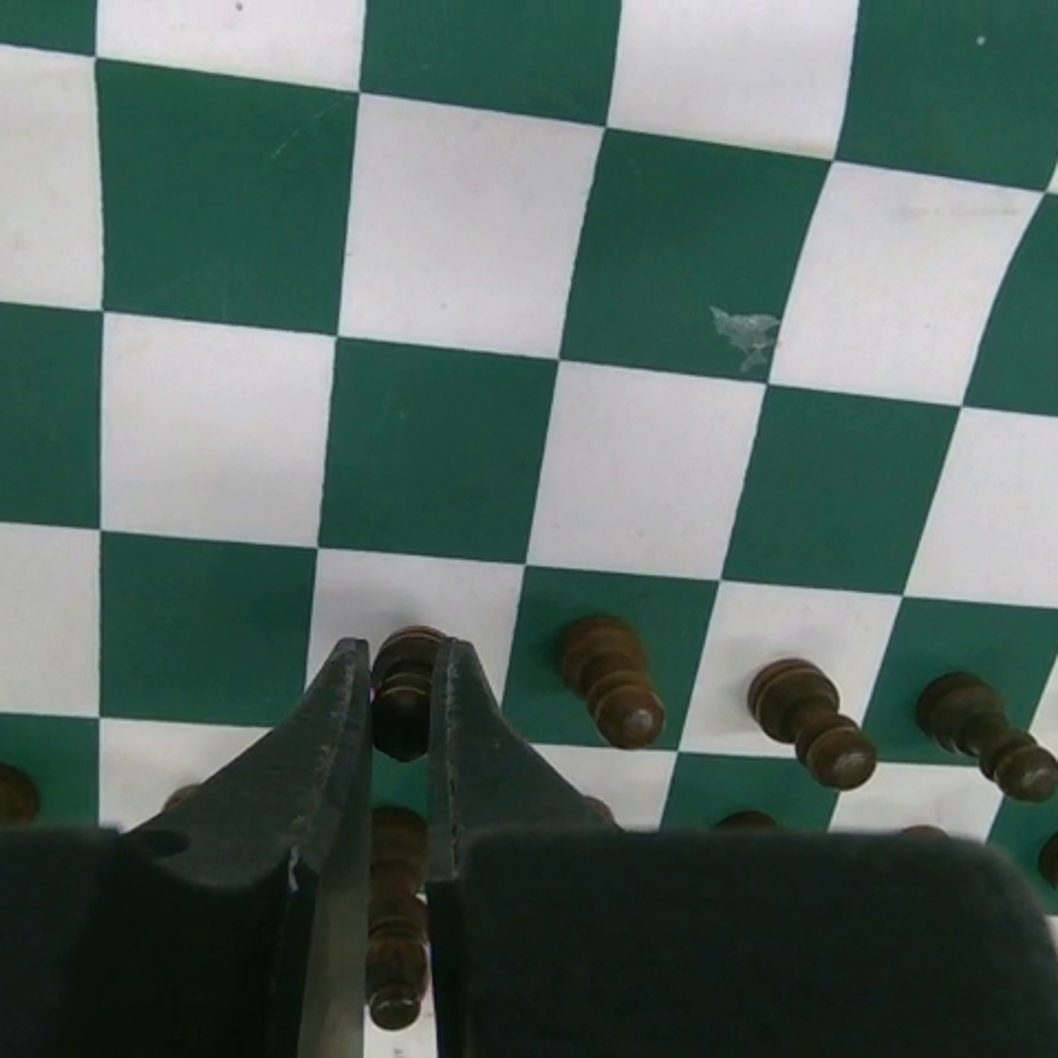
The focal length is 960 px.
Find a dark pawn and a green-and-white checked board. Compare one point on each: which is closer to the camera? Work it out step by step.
Dark pawn: pixel (962, 706), depth ≈ 18.4 cm
Green-and-white checked board: pixel (261, 296), depth ≈ 15.2 cm
Compare the depths: 15.2 < 18.4
Closer: green-and-white checked board
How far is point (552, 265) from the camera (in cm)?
15.4
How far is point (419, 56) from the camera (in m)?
0.142
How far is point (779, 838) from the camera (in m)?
0.035
